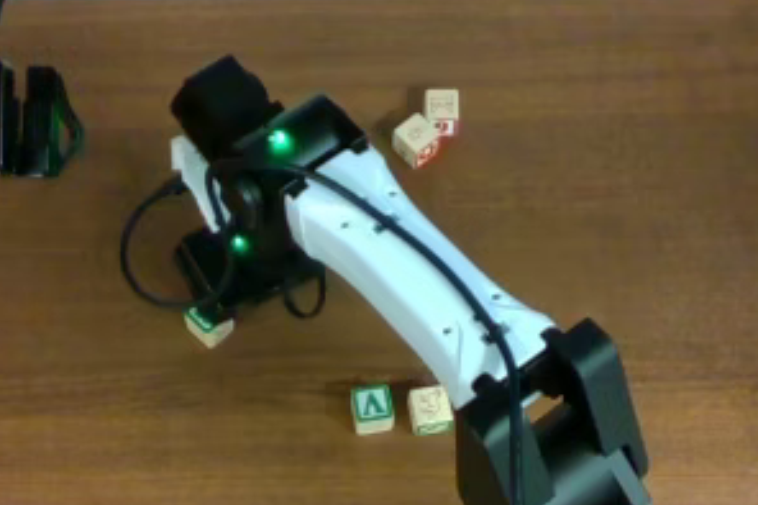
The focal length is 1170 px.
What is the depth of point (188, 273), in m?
0.875
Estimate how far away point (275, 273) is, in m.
0.853
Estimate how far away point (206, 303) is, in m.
0.877
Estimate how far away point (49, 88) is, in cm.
70.6
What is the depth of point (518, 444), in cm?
59.6
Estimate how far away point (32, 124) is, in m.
0.702
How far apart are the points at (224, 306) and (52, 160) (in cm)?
19.3
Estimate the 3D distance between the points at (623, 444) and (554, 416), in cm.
4.5
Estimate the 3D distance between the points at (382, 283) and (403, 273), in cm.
1.4
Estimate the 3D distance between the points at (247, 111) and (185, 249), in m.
0.134
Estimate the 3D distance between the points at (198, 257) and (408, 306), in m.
0.261
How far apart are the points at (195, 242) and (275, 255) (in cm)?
7.4
